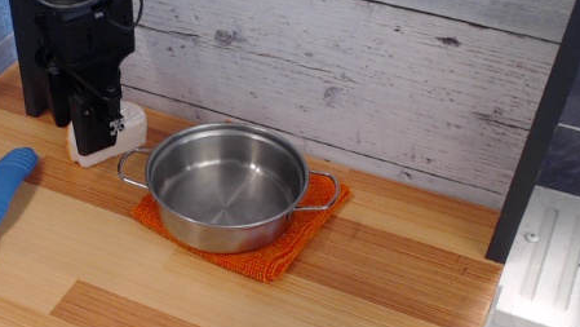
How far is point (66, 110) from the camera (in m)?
0.541
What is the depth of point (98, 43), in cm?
47.6
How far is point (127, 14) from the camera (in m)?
0.474
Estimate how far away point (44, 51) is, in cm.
50.9
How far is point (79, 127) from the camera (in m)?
0.498
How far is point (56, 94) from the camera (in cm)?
52.7
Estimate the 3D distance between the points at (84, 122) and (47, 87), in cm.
5.2
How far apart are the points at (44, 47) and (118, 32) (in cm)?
6.1
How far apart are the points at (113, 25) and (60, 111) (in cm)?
8.9
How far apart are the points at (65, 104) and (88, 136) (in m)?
0.050
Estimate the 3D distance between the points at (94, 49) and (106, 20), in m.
0.020
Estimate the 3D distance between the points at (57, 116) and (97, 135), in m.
0.043
